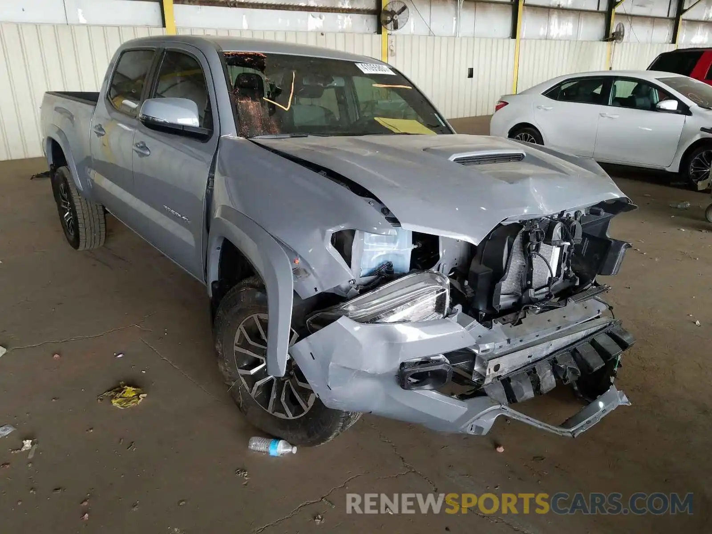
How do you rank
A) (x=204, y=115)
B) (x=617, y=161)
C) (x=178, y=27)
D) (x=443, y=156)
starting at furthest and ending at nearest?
(x=178, y=27) → (x=617, y=161) → (x=204, y=115) → (x=443, y=156)

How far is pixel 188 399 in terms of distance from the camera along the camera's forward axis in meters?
2.69

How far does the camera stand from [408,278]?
1882 millimetres

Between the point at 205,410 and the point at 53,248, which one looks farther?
the point at 53,248

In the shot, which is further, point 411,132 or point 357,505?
point 411,132

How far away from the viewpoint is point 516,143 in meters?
2.74

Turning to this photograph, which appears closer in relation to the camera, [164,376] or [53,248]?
[164,376]

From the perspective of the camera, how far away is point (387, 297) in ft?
5.98

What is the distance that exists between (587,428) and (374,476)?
0.92m

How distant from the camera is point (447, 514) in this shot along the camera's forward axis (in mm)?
2051

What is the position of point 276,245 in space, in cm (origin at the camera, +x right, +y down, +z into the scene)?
(-29, -8, 196)

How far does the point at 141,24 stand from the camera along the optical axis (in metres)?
9.32

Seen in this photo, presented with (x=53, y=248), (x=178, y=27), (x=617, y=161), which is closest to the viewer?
(x=53, y=248)

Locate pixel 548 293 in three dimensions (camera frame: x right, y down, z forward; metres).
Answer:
(0.82, 0.11, 2.24)

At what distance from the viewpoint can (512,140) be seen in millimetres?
2936

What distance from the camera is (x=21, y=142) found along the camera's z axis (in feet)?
28.6

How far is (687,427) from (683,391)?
0.33 m

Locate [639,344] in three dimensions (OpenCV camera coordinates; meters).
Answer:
(1.76, 0.48, 3.28)

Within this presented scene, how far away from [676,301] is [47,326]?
14.3ft

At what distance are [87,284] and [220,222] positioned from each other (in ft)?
7.53

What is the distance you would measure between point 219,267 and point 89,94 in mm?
3038

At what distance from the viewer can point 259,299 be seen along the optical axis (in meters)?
2.14

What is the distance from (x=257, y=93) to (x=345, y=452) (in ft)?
5.90
